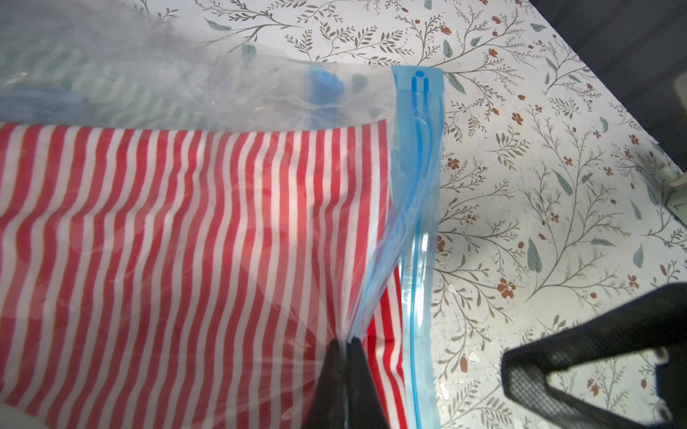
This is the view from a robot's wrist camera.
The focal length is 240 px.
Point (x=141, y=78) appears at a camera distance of 21 cm.
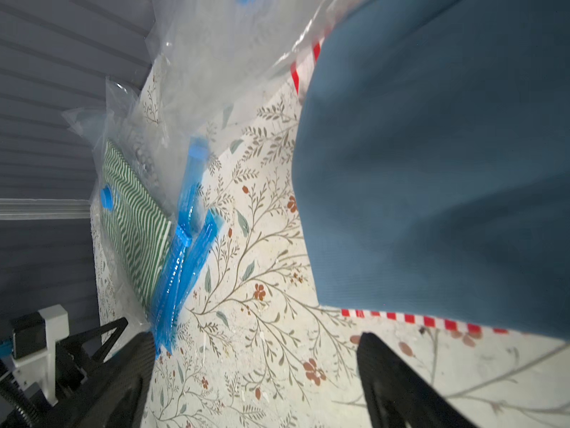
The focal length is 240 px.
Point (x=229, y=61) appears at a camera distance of 26 cm.
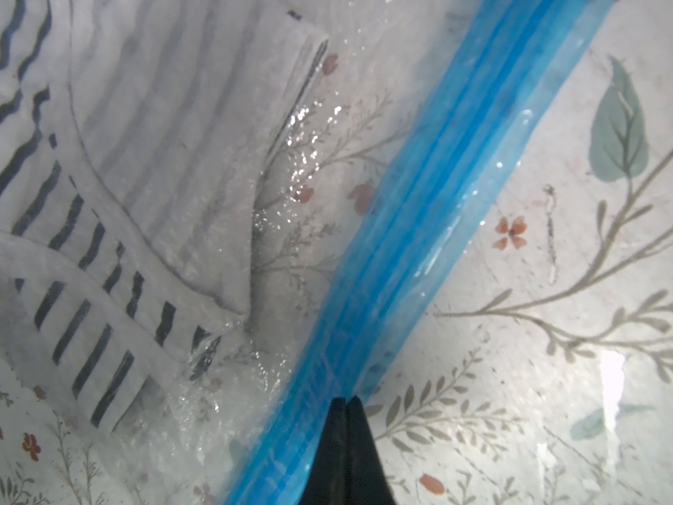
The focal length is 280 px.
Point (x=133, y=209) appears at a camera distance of 13 cm.
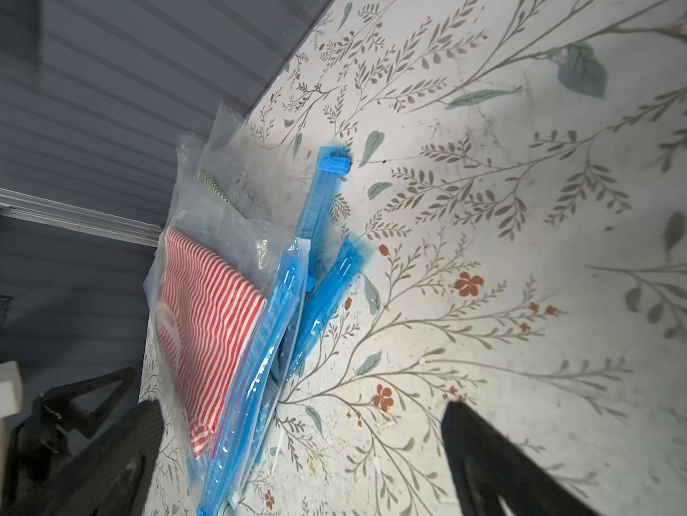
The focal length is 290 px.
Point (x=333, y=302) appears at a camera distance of 24 cm.
